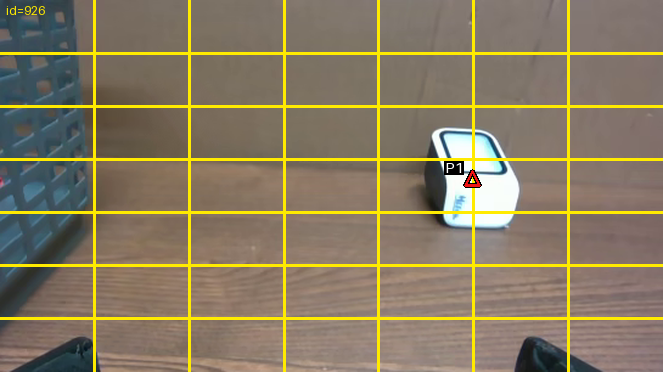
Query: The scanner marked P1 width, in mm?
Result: roughly 109 mm
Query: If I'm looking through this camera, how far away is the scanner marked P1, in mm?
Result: roughly 458 mm
